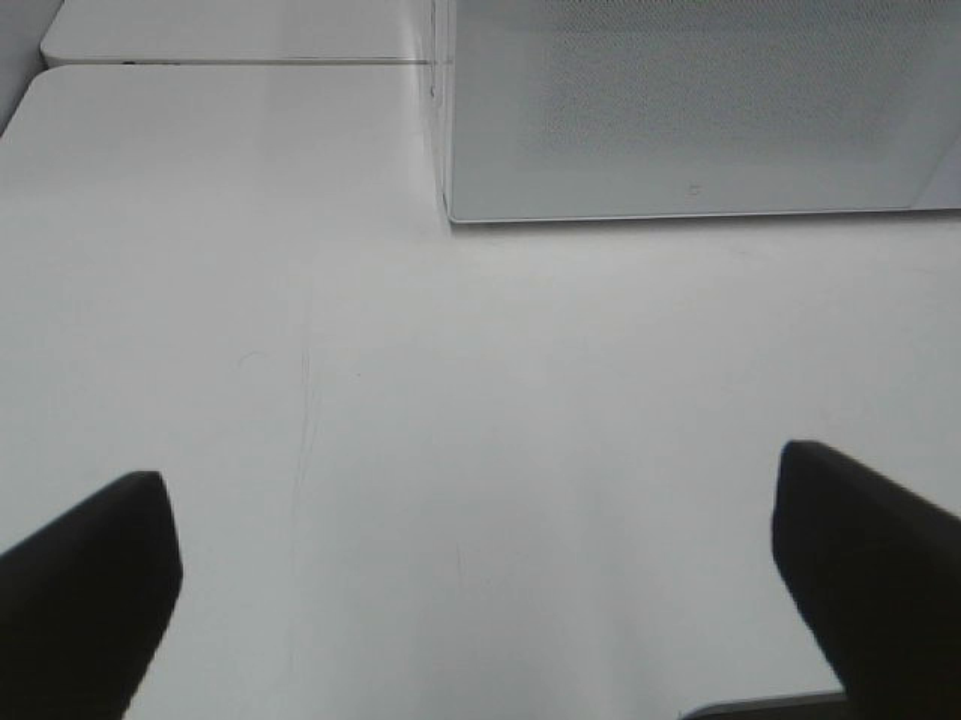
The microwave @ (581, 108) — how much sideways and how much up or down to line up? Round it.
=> To aim the arm at the microwave @ (581, 108), jog it 7 cm to the right and 4 cm up.
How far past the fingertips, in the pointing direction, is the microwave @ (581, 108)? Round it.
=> The microwave @ (581, 108) lies ahead of the gripper tips, along the gripper axis, by 37 cm.
